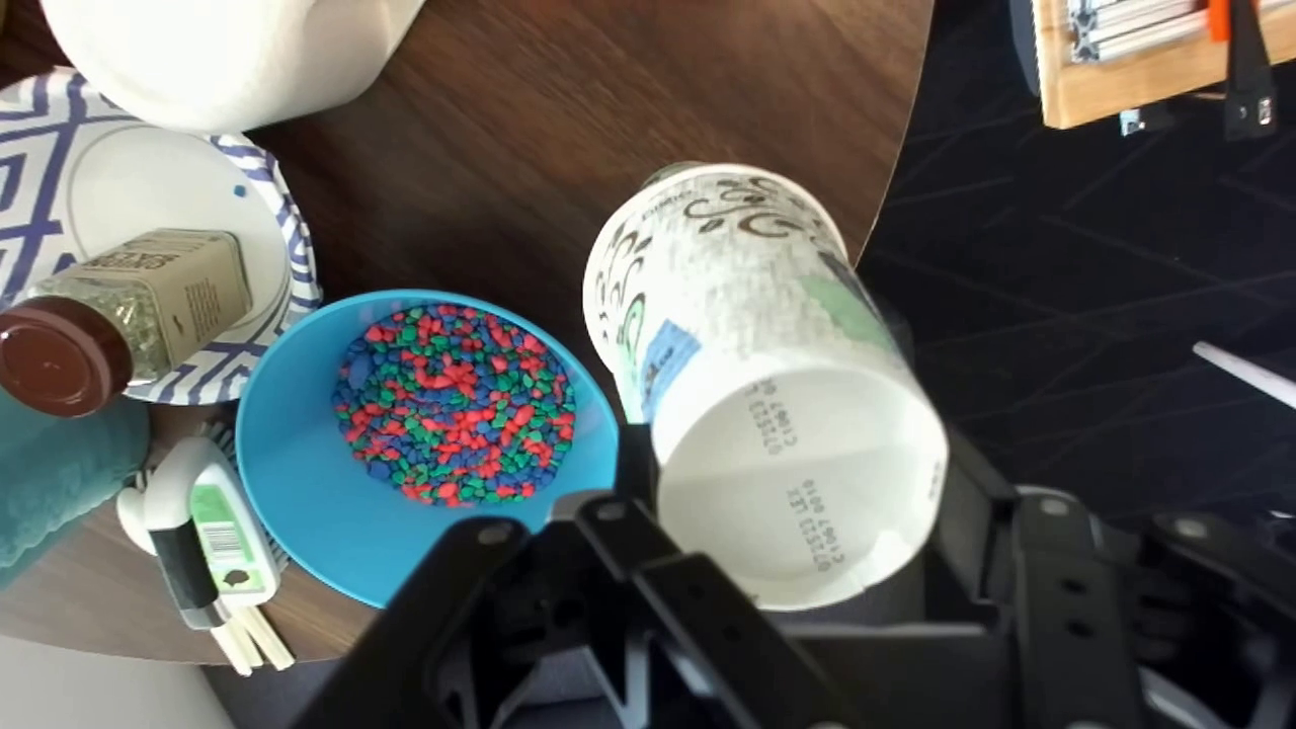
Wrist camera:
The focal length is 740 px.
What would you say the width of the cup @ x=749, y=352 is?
~0.056 meters
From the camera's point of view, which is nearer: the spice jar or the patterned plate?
The spice jar
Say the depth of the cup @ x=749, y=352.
~0.144 meters
